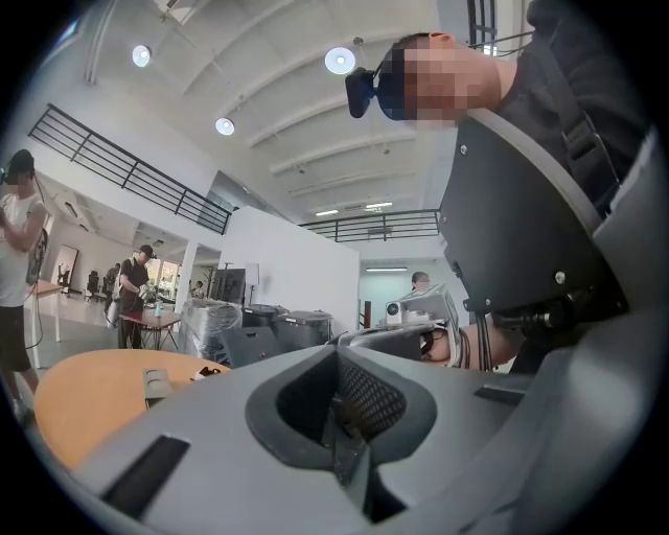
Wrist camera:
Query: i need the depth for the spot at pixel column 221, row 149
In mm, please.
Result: approx. 4335 mm
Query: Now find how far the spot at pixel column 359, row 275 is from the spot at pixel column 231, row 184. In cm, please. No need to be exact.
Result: approx. 765 cm
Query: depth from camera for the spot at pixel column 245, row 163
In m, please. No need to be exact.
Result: approx. 5.40 m
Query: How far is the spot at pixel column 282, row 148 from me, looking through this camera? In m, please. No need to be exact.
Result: approx. 5.44 m
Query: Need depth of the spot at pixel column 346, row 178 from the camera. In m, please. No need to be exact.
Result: approx. 6.71 m
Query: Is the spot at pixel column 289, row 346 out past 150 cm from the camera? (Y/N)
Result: Y
